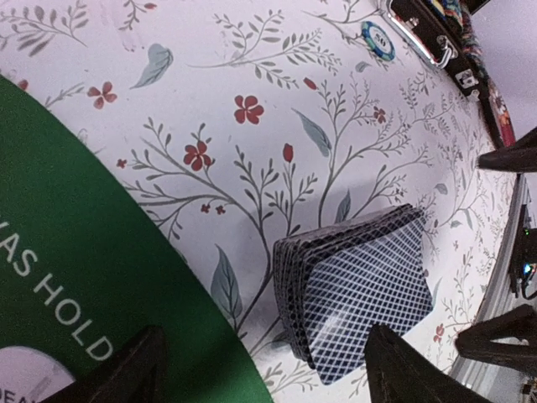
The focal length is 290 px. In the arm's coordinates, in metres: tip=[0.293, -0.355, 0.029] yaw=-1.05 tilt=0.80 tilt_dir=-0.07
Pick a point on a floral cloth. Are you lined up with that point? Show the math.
Floral cloth: pixel (252, 109)
Spot straight below the gripper: (238, 327)
Gap right in the picture ≈ 0.006 m
Gap up in the picture ≈ 0.100 m
Picture right, in the arm's axes = (cos(yaw), sin(yaw)) = (cos(-1.05), sin(-1.05)) = (0.498, -0.867)
Picture up, in the arm's axes = (-sin(yaw), cos(yaw)) = (0.867, 0.498)
Move = gap right · picture right + gap up · picture up = 0.006 · (0.498, -0.867) + 0.100 · (0.867, 0.498) = (0.090, 0.045) m
Target = tip + move = (0.293, -0.355) + (0.090, 0.045) = (0.383, -0.310) m
Length of the move = √(0.090² + 0.045²) = 0.101 m
Lined up (within 0.02 m)? 0.101 ≥ 0.02, so no
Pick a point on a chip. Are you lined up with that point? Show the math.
Chip: pixel (377, 39)
Spot straight below the gripper: (238, 327)
Gap right in the picture ≈ 0.119 m
Gap up in the picture ≈ 0.201 m
Picture right, in the arm's axes = (cos(yaw), sin(yaw)) = (cos(-1.05), sin(-1.05)) = (0.498, -0.867)
Picture up, in the arm's axes = (-sin(yaw), cos(yaw)) = (0.867, 0.498)
Move = gap right · picture right + gap up · picture up = 0.119 · (0.498, -0.867) + 0.201 · (0.867, 0.498) = (0.234, -0.003) m
Target = tip + move = (0.293, -0.355) + (0.234, -0.003) = (0.527, -0.358) m
Length of the move = √(0.234² + (-0.003)²) = 0.234 m
Lined up (within 0.02 m)? 0.234 ≥ 0.02, so no
